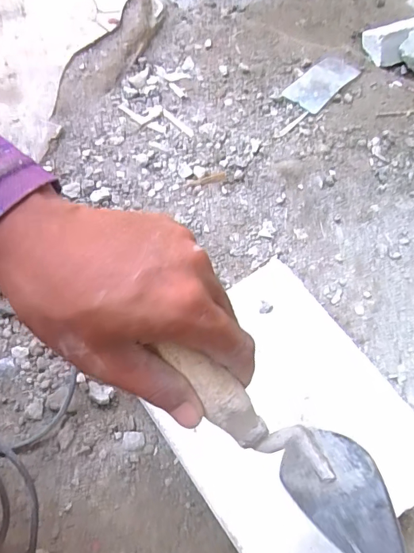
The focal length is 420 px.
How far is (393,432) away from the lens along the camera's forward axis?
1.268ft

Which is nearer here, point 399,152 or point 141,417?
point 141,417

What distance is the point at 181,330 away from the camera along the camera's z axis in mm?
198

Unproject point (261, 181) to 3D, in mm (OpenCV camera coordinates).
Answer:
(74, -130, 576)

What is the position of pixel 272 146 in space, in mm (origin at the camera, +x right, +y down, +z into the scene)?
(94, -185, 603)

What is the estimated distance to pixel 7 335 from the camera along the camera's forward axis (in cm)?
47.6

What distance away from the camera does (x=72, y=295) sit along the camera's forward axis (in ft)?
0.624

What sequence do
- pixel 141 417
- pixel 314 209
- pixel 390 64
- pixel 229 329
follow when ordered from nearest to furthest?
1. pixel 229 329
2. pixel 141 417
3. pixel 314 209
4. pixel 390 64

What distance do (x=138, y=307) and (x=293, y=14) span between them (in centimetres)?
91.8

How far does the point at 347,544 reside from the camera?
0.263 m

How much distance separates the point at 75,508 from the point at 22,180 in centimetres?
34.2

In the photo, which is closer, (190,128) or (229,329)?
(229,329)

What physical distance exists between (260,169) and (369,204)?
0.504ft

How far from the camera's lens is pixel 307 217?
1.843ft

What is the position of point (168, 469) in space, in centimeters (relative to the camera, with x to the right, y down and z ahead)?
(-3.9, 19.6, 42.9)

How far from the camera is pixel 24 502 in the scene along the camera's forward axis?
0.406 meters

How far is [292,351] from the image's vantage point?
16.40 inches

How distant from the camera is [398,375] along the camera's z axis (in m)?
0.479

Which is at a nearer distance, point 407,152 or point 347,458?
point 347,458

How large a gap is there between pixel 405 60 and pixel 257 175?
1.485 feet

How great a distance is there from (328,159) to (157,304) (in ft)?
1.582

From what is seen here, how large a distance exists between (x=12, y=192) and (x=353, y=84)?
2.075 ft

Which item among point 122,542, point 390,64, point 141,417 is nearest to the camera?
point 122,542
